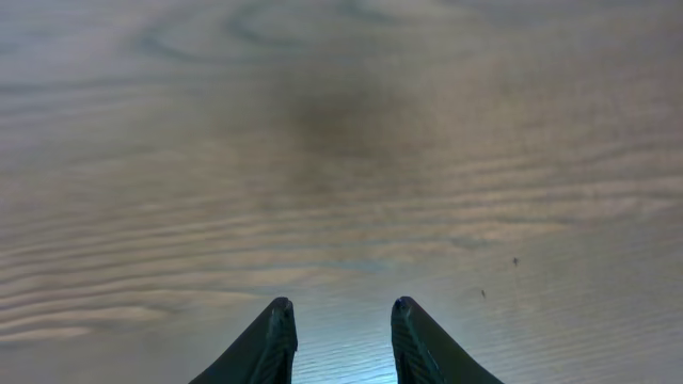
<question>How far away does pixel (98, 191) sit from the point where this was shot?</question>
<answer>30.0 cm</answer>
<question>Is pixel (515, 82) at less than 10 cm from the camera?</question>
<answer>No</answer>
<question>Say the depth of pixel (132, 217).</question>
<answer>29.6 cm</answer>
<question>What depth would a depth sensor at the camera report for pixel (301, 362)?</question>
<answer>27.4 cm</answer>
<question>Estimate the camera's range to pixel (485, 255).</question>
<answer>29.0 cm</answer>
